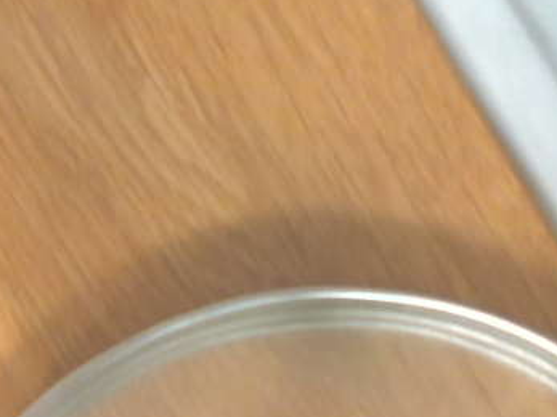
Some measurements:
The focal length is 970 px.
Prompt: Is point (x=408, y=133) more distant from the camera than 10 cm?
Response: yes

Prompt: Does point (x=92, y=80) fall at a range of less than 10 cm from the camera?
Response: no

Prompt: So how far is point (x=185, y=207) from point (x=533, y=231)?
Response: 7.0 cm

